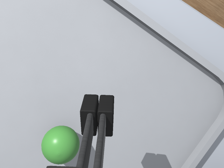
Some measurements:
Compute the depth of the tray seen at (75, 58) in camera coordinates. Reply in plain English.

From the lens, the tray seen at (75, 58) is about 0.190 m away.

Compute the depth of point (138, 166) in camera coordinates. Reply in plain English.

From the lens, point (138, 166) is about 0.220 m away.

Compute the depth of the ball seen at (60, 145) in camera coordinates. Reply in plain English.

From the lens, the ball seen at (60, 145) is about 0.171 m away.

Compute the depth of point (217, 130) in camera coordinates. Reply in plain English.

From the lens, point (217, 130) is about 0.213 m away.

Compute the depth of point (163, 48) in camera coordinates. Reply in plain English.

From the lens, point (163, 48) is about 0.198 m away.

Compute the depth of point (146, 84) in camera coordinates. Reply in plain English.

From the lens, point (146, 84) is about 0.203 m away.

